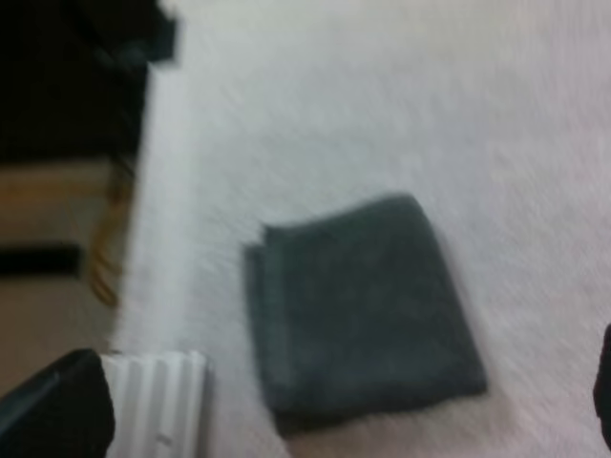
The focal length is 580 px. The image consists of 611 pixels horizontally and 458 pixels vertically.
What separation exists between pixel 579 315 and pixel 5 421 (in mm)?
354

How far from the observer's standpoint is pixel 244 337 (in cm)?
40.0

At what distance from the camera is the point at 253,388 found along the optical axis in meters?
0.382

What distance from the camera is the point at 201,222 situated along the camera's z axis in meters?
0.452

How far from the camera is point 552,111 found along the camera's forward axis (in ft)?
1.422

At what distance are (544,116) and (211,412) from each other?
12.45 inches

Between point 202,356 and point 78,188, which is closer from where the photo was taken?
point 202,356

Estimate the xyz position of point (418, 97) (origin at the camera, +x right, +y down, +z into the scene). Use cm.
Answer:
(8.0, -11.3, 46.4)

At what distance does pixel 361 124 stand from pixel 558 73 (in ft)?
0.503

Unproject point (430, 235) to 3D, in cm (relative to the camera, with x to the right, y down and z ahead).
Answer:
(7.6, -0.3, 39.2)

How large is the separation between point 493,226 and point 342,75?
186mm

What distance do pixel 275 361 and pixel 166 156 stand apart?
21.9cm

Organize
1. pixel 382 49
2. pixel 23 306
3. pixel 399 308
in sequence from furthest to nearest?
pixel 23 306 → pixel 382 49 → pixel 399 308

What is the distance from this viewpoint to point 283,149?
1.540 ft

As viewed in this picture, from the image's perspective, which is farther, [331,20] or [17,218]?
[17,218]

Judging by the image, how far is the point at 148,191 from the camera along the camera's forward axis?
0.477 m

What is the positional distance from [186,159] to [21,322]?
1.141 m

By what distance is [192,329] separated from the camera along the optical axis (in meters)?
0.411

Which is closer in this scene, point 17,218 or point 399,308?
point 399,308

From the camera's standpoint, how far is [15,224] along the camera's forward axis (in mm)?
1537

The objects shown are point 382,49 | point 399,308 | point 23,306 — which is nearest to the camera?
point 399,308

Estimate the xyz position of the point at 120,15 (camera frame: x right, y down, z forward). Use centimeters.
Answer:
(-19.9, -22.6, 59.2)

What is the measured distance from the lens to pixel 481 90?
0.455 meters
